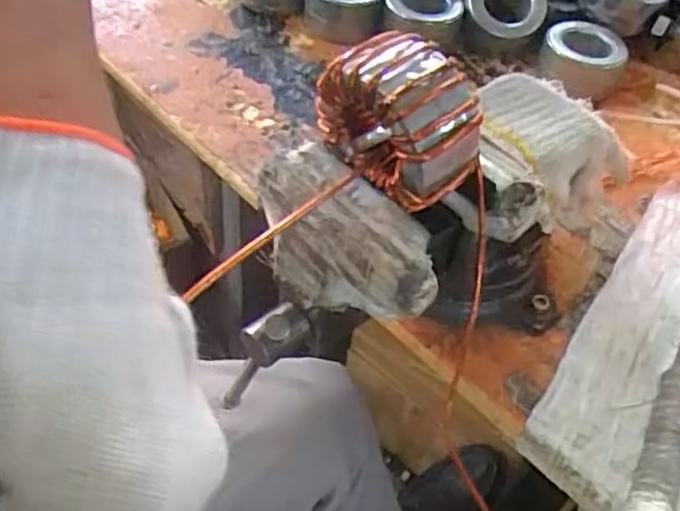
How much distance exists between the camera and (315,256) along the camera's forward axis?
1.112ft

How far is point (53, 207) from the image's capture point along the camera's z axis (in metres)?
0.169

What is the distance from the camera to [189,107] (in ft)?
1.926

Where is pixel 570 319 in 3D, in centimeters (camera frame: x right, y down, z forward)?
(14.9, 4.1, 46.5)

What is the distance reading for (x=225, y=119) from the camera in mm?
570

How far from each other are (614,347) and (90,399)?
1.227ft

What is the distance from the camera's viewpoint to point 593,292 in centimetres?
48.1

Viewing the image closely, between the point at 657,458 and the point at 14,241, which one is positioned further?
the point at 657,458

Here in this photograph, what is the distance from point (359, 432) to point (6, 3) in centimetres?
44.4

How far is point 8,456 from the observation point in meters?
0.148

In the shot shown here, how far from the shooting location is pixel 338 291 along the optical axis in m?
0.338

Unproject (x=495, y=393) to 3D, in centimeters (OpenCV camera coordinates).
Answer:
(9.1, 8.1, 42.3)

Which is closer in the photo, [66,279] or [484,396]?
[66,279]

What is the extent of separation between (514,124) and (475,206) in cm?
7.4

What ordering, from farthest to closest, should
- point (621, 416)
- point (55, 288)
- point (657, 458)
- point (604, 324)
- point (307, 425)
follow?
point (307, 425) → point (604, 324) → point (621, 416) → point (657, 458) → point (55, 288)

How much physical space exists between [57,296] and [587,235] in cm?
42.7

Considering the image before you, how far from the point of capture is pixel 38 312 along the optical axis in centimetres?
15.8

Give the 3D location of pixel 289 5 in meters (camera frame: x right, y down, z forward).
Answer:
(-0.046, -0.231, 0.669)

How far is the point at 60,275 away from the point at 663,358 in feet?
1.278

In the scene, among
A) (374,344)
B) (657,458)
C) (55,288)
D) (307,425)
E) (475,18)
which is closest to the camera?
(55,288)

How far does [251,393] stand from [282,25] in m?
0.336

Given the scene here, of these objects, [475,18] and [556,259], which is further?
[475,18]

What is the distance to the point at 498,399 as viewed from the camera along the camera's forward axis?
0.422 metres
